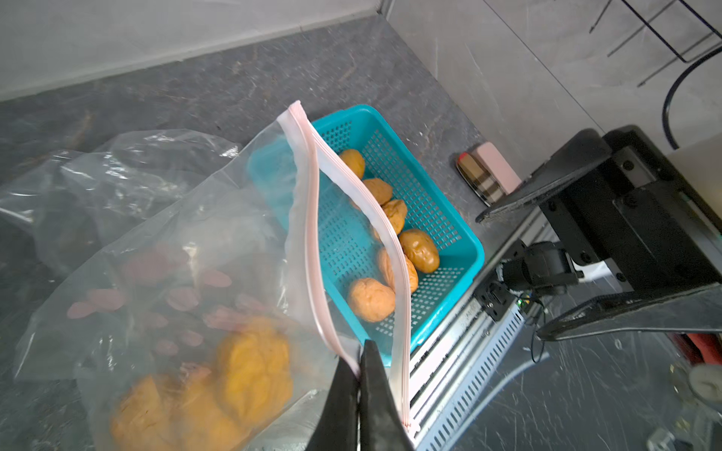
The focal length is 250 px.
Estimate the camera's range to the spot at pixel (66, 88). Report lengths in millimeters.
Somewhere near 436 millimeters.

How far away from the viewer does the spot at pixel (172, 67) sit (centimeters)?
50.9 centimeters, roughly.

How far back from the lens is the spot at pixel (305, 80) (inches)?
Somewhere near 23.5 inches.

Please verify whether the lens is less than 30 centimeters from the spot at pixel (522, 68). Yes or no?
no

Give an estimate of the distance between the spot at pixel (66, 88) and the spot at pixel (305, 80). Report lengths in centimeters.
42.2 centimeters

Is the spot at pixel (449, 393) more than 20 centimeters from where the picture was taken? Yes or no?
yes

